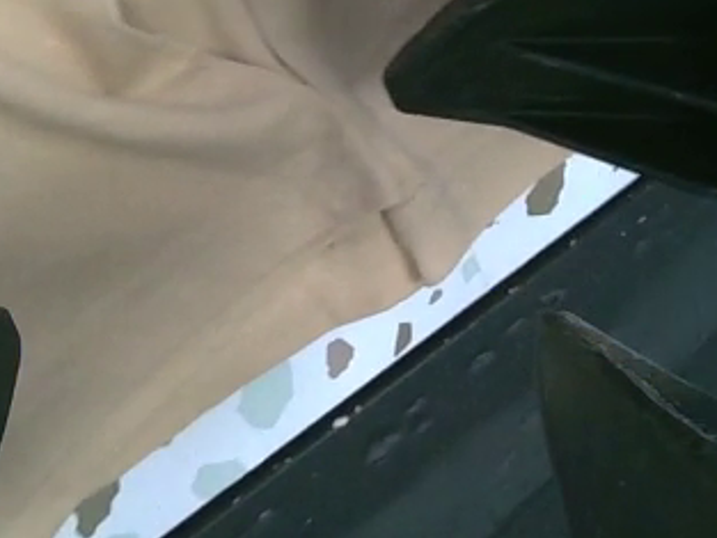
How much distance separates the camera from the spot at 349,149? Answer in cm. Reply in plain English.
From where the picture was taken, the spot at 349,149 is about 22.2 cm away.
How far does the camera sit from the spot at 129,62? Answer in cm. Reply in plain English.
The camera is separated from the spot at 129,62 by 19.7 cm.
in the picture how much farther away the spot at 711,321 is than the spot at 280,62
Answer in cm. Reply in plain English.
The offset in depth of the spot at 711,321 relative to the spot at 280,62 is 9.8 cm.
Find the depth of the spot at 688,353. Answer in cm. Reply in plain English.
The spot at 688,353 is at a depth of 30.7 cm.
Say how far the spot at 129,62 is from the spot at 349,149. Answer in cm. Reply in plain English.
The direct distance between the spot at 129,62 and the spot at 349,149 works out to 5.8 cm.
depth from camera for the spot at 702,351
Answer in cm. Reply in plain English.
Measured from the camera, the spot at 702,351 is 31.0 cm away.
